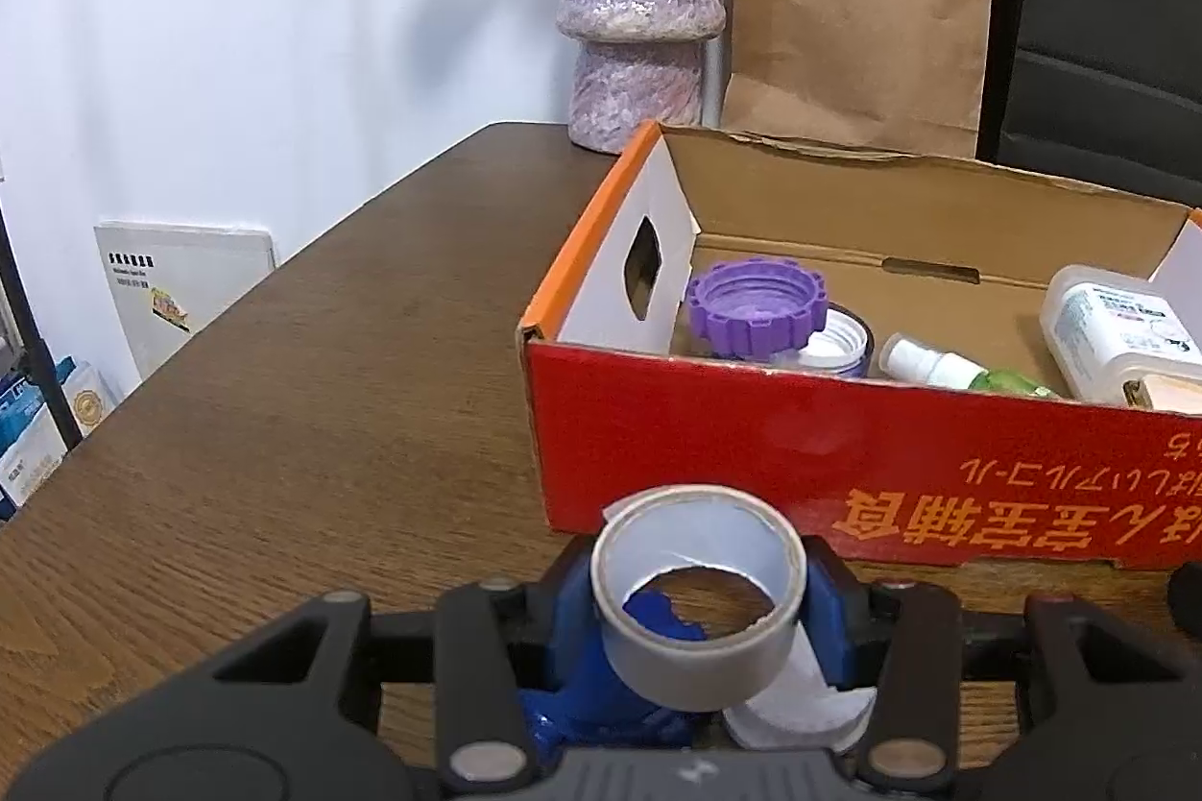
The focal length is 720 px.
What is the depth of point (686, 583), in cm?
21.0
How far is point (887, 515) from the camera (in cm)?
20.3
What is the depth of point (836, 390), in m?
0.178
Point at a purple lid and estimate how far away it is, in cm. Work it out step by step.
Pixel: (752, 310)
Edges: (686, 308), (827, 308)
Span in the image = 827 − 686 = 141 px
Physical span ≈ 5.4 cm
Distance = focal length × physical span / span in the image = 720 × 5.4 / 141 = 27.6 cm
